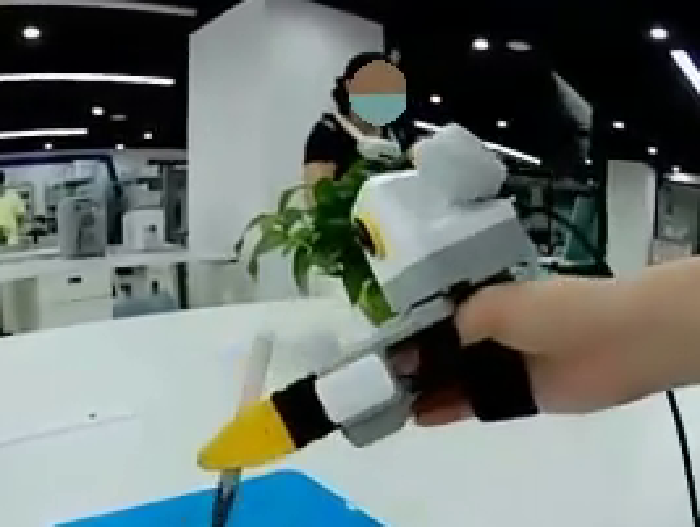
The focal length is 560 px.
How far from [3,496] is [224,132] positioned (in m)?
3.13

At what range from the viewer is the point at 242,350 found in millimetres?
875

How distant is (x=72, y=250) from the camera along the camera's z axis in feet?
9.84

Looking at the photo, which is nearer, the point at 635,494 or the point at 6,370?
the point at 635,494

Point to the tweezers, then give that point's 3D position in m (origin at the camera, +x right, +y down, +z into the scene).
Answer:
(224,502), at (-0.058, 0.112, 0.238)

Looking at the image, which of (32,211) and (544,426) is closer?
(544,426)

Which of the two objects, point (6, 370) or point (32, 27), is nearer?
point (6, 370)

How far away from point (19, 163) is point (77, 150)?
565 mm

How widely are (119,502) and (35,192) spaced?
5.08m

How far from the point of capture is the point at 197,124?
3516 millimetres

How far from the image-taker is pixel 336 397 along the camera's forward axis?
0.22 m

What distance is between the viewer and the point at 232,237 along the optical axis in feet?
10.53

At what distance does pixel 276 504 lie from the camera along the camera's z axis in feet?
1.07

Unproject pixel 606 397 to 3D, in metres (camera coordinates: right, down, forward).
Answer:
(0.117, 0.052, 0.226)

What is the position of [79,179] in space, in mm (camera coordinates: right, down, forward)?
(-2454, -910, 4758)

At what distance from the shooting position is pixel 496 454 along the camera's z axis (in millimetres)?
512

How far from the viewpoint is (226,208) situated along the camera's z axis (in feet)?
10.70

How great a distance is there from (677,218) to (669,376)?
5493mm
